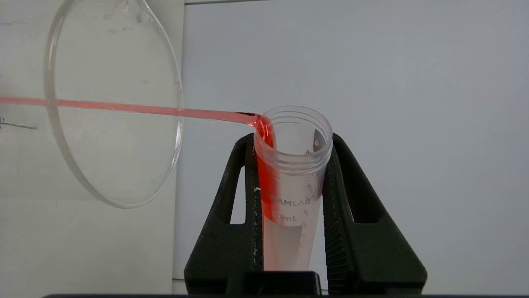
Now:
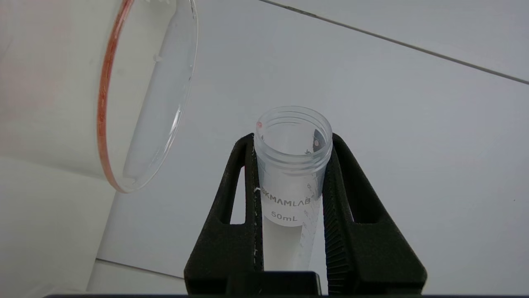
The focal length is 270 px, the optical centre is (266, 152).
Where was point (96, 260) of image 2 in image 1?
[173, 279]
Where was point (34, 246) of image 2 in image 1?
[111, 275]
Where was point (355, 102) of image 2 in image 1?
[382, 69]
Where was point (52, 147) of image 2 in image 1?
[103, 187]
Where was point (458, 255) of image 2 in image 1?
out of view
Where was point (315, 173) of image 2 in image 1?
moved
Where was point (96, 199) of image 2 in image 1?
[156, 226]
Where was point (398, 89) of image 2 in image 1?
[428, 40]
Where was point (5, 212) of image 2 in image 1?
[79, 249]
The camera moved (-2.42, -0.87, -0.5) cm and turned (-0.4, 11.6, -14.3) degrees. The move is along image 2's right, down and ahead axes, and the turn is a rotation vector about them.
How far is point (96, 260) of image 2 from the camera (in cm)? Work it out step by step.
Same point in image 1: (173, 279)
Lens distortion: small
With the camera's turn undone = (173, 279) rotated by (0.4, -11.6, 14.3) degrees = (74, 254)
Parallax in x = 74 - 96 = -22 px
Pixels from centre = 74 - 266 = -192 px
Depth = (focal length * move right - pixels from centre * move ahead) / parallax = (270 * (-2.42) - (-192) * (-0.5)) / (-22) = (-653.4 - 96) / (-22) = -749.4 / (-22) = 34.1 cm
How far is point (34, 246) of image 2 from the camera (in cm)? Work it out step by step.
Same point in image 1: (111, 275)
Lens distortion: small
With the camera's turn undone = (111, 275) rotated by (0.4, -11.6, 14.3) degrees = (-3, 237)
Parallax in x = -3 - 34 = -37 px
Pixels from centre = -3 - 266 = -269 px
Depth = (focal length * move right - pixels from centre * move ahead) / parallax = (270 * (-2.42) - (-269) * (-0.5)) / (-37) = (-653.4 - 134.5) / (-37) = -787.9 / (-37) = 21.3 cm
